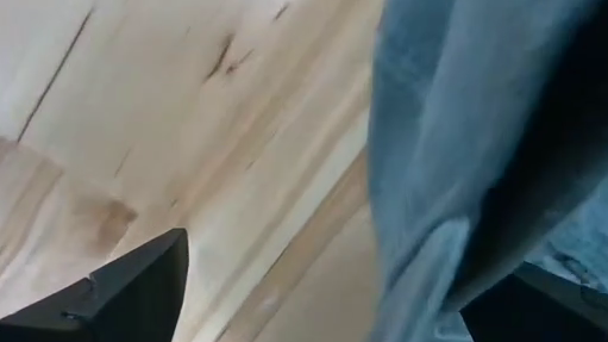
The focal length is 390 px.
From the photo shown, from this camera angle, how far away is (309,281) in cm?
14.0

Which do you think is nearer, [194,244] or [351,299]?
[194,244]

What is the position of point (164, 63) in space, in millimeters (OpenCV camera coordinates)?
(-39, -30, 109)

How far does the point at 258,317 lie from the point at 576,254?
0.396ft

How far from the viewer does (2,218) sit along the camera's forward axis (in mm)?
108

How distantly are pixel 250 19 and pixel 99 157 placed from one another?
5.9 centimetres

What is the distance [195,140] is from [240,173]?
17 mm

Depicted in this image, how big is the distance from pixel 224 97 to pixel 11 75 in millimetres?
55

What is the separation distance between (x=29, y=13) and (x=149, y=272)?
0.243 feet

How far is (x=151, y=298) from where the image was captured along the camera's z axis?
79mm

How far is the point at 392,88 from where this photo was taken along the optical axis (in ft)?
0.413

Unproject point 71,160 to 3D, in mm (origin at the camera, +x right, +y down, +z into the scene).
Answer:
(-66, -3, 109)

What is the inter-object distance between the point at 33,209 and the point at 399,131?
4.49 inches

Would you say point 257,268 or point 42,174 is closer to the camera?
point 42,174

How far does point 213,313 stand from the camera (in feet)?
0.437

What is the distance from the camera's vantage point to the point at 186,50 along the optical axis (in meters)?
0.109

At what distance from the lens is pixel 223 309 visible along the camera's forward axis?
134mm

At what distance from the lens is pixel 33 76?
0.101 metres

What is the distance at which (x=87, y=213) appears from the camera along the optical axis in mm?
113

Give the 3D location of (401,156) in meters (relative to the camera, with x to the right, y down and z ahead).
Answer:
(0.033, -0.005, 0.131)

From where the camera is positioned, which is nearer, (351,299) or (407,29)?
(407,29)
